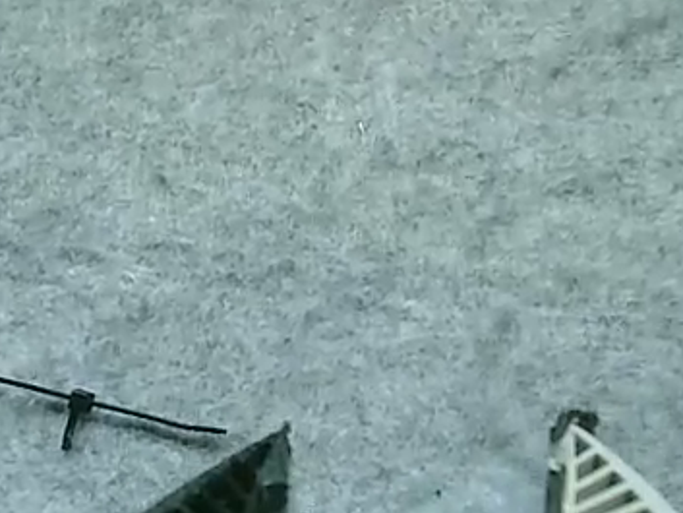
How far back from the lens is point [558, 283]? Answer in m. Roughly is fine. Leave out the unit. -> 0.20
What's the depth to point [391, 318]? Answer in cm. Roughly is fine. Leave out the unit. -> 20
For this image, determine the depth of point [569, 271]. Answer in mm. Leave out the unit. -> 199
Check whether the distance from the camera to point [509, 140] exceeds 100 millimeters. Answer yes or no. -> Yes
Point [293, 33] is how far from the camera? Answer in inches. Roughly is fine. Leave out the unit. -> 9
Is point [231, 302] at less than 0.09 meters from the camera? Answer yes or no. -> No
